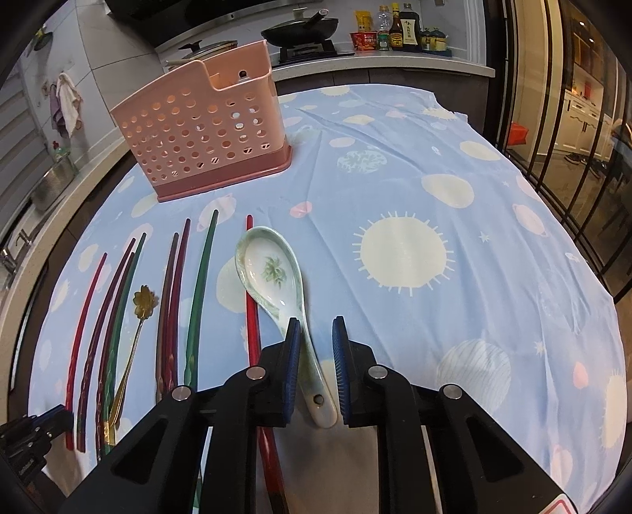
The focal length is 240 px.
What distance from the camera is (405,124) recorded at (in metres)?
0.285

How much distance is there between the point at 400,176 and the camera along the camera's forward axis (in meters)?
0.208

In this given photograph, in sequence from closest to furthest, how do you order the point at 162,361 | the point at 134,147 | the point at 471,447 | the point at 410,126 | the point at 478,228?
1. the point at 471,447
2. the point at 162,361
3. the point at 478,228
4. the point at 134,147
5. the point at 410,126

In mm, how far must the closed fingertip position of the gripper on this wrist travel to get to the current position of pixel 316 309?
18

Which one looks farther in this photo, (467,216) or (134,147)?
(134,147)

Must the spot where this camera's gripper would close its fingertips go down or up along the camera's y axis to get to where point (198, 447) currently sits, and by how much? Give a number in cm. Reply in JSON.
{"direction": "down", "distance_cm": 1.8}

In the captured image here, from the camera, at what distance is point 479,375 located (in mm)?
100

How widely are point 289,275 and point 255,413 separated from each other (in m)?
0.100

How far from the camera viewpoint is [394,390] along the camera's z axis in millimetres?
66

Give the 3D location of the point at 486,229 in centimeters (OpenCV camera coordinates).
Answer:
(13.2, -2.9, 15.8)

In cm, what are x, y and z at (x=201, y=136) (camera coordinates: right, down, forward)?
(-11.8, -13.1, 20.3)

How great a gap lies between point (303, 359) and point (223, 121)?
22.0cm

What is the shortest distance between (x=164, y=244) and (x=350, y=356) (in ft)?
0.687

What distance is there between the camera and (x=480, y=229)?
15.9 centimetres

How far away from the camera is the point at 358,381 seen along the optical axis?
2.95 inches

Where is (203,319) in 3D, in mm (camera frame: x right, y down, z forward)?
(-77, 36, 150)

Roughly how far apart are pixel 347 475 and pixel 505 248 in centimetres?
18.0

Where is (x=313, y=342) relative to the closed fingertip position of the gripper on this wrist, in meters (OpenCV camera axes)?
(-0.004, 0.006, 0.002)

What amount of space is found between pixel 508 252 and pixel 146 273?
0.999ft

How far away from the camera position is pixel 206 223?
0.696 feet

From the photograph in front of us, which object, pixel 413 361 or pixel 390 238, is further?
pixel 390 238

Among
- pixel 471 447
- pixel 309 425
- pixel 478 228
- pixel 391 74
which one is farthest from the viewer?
pixel 391 74

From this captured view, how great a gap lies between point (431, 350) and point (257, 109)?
241mm

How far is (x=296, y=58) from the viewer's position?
0.695 metres

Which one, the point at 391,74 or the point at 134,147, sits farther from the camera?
the point at 391,74

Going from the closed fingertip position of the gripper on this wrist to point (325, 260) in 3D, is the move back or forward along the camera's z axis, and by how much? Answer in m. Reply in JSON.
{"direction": "forward", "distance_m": 0.034}

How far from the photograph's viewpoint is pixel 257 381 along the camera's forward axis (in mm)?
71
